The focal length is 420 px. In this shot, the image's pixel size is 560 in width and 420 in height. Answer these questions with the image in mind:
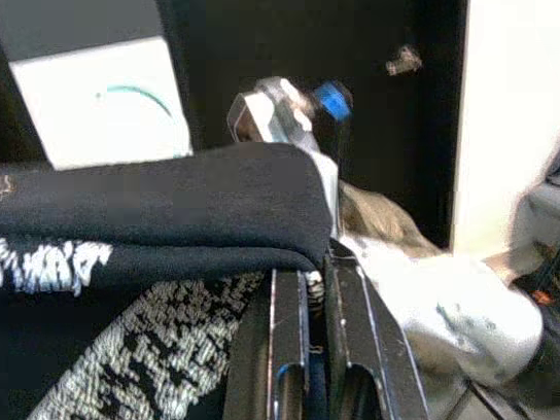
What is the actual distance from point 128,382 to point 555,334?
0.249 metres

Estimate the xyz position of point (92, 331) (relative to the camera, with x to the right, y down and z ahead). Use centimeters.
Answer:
(-5.1, 3.3, 11.3)

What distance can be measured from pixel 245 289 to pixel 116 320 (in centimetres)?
3.9

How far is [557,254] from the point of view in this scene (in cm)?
86.9

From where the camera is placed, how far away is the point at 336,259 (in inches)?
3.58

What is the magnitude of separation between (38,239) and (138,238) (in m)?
0.026

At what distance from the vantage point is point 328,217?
10.6 centimetres

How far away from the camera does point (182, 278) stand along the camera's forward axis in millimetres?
93

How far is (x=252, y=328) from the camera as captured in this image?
76mm

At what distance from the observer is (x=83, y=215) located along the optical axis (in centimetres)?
10.2

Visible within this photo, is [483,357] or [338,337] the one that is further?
[483,357]

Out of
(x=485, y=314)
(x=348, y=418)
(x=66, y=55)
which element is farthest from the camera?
(x=66, y=55)

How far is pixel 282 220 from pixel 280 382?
0.038 metres

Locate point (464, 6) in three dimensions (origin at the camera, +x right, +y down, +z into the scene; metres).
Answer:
(0.439, -0.484, 0.993)

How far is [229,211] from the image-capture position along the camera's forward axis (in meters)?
0.098

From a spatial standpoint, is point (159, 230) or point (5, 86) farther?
point (5, 86)

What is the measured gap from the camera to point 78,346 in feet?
0.382

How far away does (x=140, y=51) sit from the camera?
0.891 metres

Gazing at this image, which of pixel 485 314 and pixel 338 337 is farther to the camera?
pixel 485 314

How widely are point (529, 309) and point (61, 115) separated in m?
0.947

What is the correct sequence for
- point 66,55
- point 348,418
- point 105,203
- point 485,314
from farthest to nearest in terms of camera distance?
point 66,55 → point 485,314 → point 105,203 → point 348,418

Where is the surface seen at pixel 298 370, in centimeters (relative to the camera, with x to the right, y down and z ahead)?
(0.3, 2.7, 7.0)
